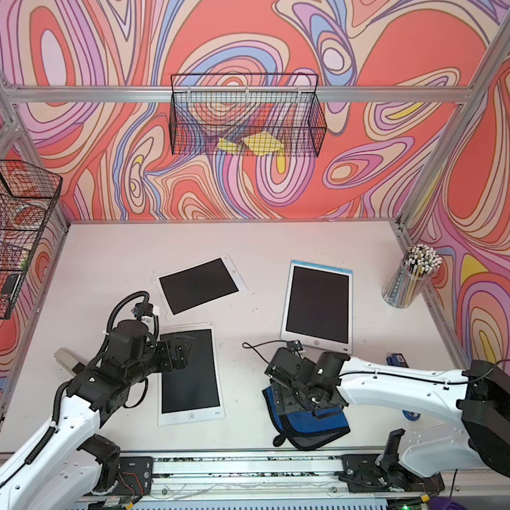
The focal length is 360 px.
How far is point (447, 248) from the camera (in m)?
1.034
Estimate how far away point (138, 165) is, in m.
1.105
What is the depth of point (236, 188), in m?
1.173
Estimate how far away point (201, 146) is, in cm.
105.4
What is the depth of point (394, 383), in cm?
52.1
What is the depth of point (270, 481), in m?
0.751
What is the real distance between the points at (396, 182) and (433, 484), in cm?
84.2
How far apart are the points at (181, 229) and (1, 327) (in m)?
0.619
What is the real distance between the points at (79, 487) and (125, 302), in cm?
31.6
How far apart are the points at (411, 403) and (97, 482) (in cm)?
54.5
